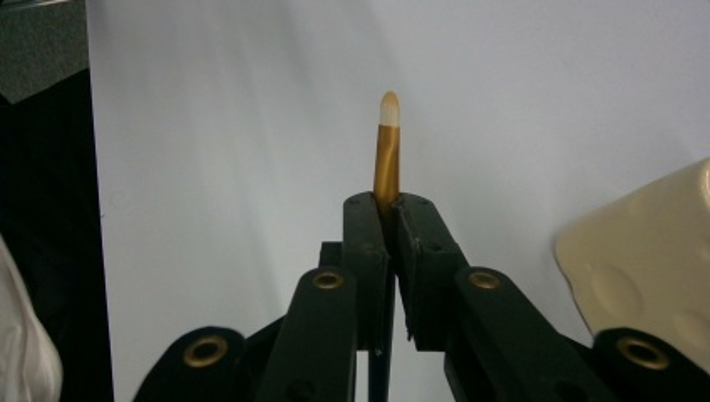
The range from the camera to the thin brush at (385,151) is 0.089 m.
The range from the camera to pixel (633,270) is 0.164 m.
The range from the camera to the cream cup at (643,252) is 0.157 m.
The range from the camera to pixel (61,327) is 0.253 m.
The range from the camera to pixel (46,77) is 1.068 m.
